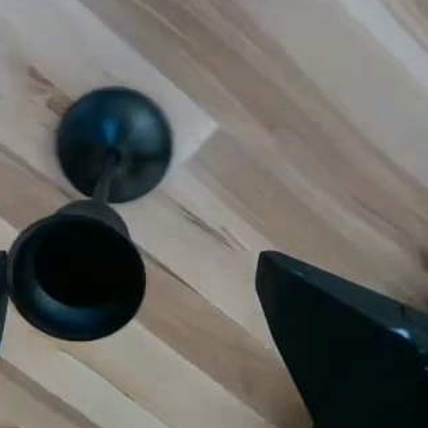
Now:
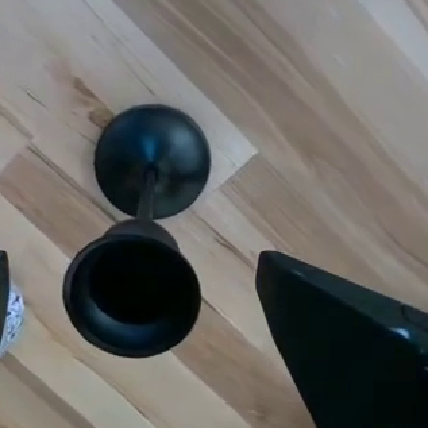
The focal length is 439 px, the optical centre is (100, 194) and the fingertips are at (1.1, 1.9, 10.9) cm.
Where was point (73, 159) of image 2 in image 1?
[35, 149]
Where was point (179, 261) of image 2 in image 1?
[120, 239]
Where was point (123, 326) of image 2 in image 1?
[71, 310]
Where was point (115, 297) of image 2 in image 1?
[61, 281]
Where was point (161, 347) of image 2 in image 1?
[110, 329]
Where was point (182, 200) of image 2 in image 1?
[147, 181]
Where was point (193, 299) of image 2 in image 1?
[138, 277]
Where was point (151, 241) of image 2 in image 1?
[92, 219]
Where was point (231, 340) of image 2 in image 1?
[210, 316]
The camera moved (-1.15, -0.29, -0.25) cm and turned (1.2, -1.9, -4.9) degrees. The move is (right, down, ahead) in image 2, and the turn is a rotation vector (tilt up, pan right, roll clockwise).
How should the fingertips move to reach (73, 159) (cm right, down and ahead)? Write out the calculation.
Match in image 1: (35, 149)
Lens distortion: small
Corrected for the turn = (35, 149) rotated by (-1.2, 1.9, 4.9) degrees = (54, 154)
Parallax in x = 54 - 73 = -19 px
Pixels from centre = 54 - 100 = -46 px
Depth = (focal length * move right - pixels from centre * move ahead) / parallax = (439 * (-1.15) - (-46) * (-0.25)) / (-19) = (-504.85 - 11.5) / (-19) = -516.35 / (-19) = 27.2 cm
Right of the camera = (x - centre x) * depth / focal length = (73 - 100) * 27.2 / 439 = -1.7 cm
Down from the camera = (y - centre y) * depth / focal length = (159 - 194) * 27.2 / 439 = -2.2 cm
Offset = (right, down, depth) - fingertips = (-1.7, -2.2, 27.2) - (1.1, 1.9, 10.9) = (-2.8, -4.1, 16.3) cm
Would closing now pinch that exact spot? no
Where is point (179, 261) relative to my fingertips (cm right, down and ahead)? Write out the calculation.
Match in image 1: (120, 239)
Lens distortion: small
Corrected for the turn = (120, 239) rotated by (-1.2, 1.9, 4.9) degrees = (130, 251)
Parallax in x = 130 - 179 = -49 px
Pixels from centre = 130 - 100 = 30 px
Depth = (focal length * move right - pixels from centre * move ahead) / parallax = (439 * (-1.15) - 30 * (-0.25)) / (-49) = (-504.85 - (-7.5)) / (-49) = -497.35 / (-49) = 10.2 cm
Right of the camera = (x - centre x) * depth / focal length = (179 - 100) * 10.2 / 439 = 1.8 cm
Down from the camera = (y - centre y) * depth / focal length = (261 - 194) * 10.2 / 439 = 1.6 cm
Offset = (right, down, depth) - fingertips = (1.8, 1.6, 10.2) - (1.1, 1.9, 10.9) = (0.7, -0.3, -0.7) cm
Would closing now pinch that exact spot? yes
